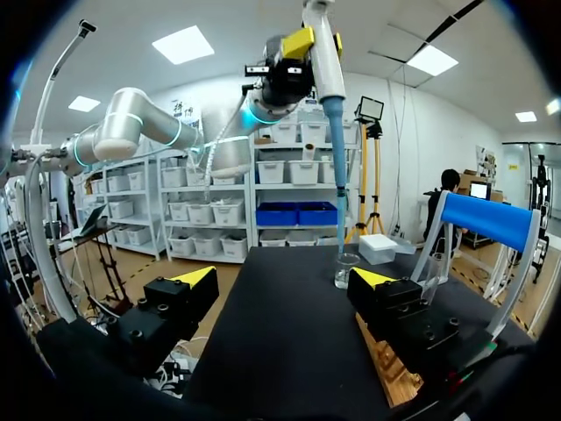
**Question:** Need depth of the spot at (185,179) from the camera. Roughly is fine.
**Answer:** 198 cm

**Question:** dist the spot at (328,149) to the spot at (142,206)? Roughly is fine.
**Answer:** 304 cm

**Question:** Checking: how far is the spot at (321,107) from my camera right now? Roughly is fine.
**Answer:** 221 cm

**Question:** checking depth order, the spot at (328,149) or the spot at (301,94) nearer the camera?
**Answer:** the spot at (301,94)

**Question:** Who's farther from the camera here, the spot at (328,167) or the spot at (280,208)?
**Answer:** the spot at (280,208)

**Question:** Compute the depth of the spot at (142,206) in camera coordinates. Roughly is fine.
**Answer:** 246 cm

